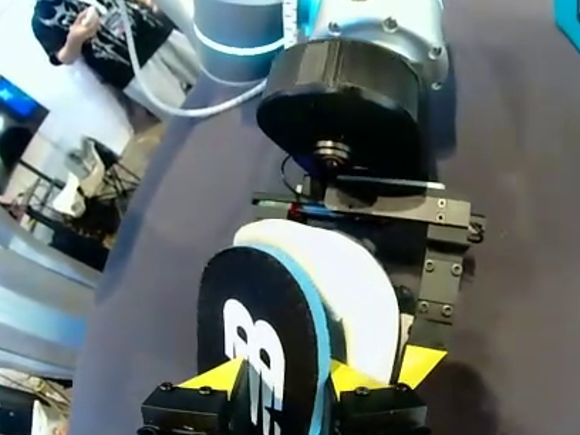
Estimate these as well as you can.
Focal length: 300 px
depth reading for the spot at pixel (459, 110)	9.1 inches
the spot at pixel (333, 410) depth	3.1 inches
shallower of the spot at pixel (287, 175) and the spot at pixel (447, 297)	The spot at pixel (447, 297)
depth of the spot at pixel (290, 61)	4.1 inches
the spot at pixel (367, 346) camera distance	3.9 inches
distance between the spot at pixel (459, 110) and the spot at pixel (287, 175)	7.0 inches
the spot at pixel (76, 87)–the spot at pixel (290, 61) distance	120.4 inches
